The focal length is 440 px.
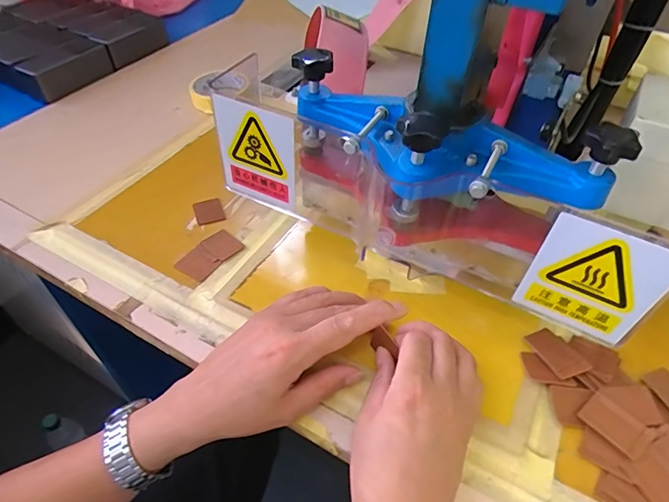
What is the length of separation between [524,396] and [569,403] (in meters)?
0.04

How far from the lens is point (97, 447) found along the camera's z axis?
34.8 centimetres

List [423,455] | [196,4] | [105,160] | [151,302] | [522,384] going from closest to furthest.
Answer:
[423,455], [522,384], [151,302], [105,160], [196,4]

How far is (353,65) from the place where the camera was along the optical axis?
0.47 m

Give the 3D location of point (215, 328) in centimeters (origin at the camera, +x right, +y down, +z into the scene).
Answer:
(-11.2, 7.3, 41.3)

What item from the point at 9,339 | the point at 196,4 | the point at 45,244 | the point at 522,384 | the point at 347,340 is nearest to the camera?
the point at 347,340

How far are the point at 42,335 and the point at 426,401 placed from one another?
119.7 centimetres

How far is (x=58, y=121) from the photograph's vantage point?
672 millimetres

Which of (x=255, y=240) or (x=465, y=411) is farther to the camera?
(x=255, y=240)

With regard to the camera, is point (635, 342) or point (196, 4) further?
point (196, 4)

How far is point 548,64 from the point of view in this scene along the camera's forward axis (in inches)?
14.88

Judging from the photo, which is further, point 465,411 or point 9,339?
point 9,339

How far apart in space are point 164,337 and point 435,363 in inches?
9.69

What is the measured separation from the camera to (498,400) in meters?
0.36

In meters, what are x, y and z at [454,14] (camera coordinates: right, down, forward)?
(0.076, -0.150, 0.280)

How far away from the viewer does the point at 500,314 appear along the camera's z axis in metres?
0.42

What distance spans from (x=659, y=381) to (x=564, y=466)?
12.5 centimetres

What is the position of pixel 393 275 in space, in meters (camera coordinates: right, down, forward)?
(0.060, 0.025, 0.449)

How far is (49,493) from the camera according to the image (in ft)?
1.12

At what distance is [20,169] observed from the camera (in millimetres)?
689

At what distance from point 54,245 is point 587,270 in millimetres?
510

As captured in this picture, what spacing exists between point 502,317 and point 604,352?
0.297ft

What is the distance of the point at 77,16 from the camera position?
73.1cm
